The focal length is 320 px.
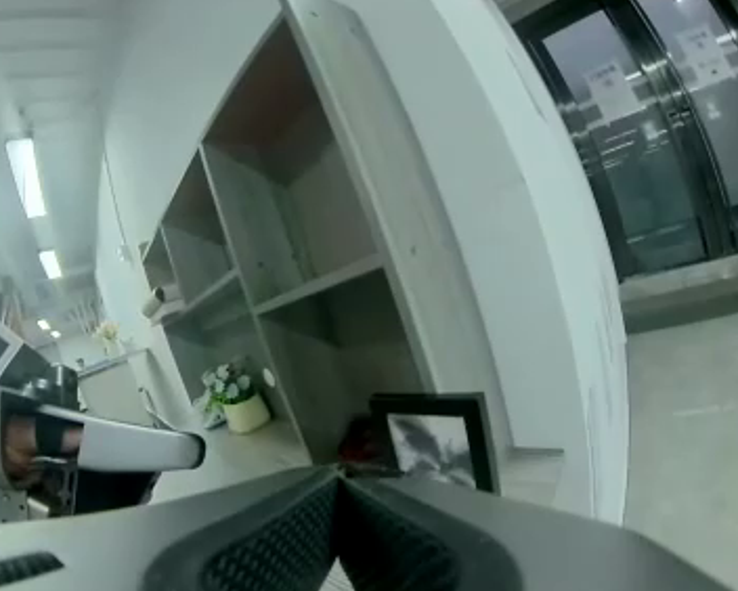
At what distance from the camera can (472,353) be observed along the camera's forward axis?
0.329 metres

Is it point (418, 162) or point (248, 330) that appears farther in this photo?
point (248, 330)

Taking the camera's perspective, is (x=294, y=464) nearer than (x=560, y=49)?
Yes

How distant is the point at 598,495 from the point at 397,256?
1.424ft

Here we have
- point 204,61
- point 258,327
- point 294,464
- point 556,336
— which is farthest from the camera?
point 204,61

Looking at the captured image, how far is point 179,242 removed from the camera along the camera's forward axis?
2.139 ft

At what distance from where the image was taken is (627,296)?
217.3 cm

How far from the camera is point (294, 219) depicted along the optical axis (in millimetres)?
518

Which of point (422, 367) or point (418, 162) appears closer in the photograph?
point (422, 367)

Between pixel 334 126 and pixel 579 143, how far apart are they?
3.012 meters

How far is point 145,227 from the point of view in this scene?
1.169 meters

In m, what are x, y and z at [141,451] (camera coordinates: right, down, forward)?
(-0.133, 0.093, 0.146)

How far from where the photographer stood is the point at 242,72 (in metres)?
0.318

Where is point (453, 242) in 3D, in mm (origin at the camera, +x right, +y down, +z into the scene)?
(97, -61, 352)

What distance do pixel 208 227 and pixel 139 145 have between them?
78.0 centimetres

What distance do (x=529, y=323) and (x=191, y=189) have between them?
1.997 ft

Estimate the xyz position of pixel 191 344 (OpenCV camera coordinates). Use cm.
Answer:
(-56.1, 15.6, 89.9)

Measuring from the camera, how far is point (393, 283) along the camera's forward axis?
26.6 centimetres

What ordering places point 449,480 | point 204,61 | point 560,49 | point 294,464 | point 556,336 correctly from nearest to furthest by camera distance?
point 449,480 → point 556,336 → point 294,464 → point 204,61 → point 560,49

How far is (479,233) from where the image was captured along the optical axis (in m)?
0.343

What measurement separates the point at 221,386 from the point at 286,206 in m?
0.464

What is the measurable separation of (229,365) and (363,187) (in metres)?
0.665

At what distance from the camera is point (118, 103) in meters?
1.164
